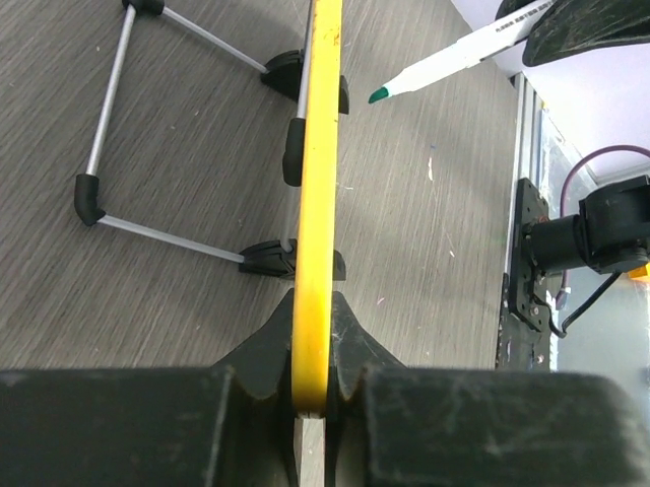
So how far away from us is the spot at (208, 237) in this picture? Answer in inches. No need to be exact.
11 in
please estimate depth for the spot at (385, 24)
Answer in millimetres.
460 mm
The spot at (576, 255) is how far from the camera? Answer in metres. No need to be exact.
0.50 m
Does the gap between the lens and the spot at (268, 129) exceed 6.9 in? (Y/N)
Y
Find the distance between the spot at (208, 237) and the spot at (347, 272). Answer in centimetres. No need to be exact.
12 cm
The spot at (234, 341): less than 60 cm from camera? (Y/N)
Y
